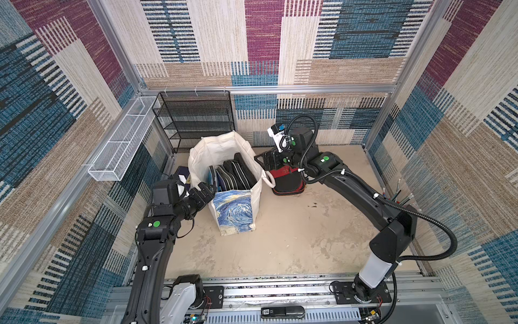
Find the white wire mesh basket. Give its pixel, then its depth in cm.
(114, 159), 72.5 cm
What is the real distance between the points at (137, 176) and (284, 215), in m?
0.697
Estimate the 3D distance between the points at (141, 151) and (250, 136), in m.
0.570
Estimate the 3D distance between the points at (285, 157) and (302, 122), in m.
0.549
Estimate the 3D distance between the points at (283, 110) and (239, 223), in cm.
61.8
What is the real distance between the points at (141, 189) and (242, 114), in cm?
62.1
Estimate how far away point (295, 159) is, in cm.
63.7
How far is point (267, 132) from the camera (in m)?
0.692
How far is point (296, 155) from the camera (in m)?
0.644
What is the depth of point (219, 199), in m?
0.725
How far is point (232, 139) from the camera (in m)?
0.919
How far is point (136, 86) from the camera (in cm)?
91.9
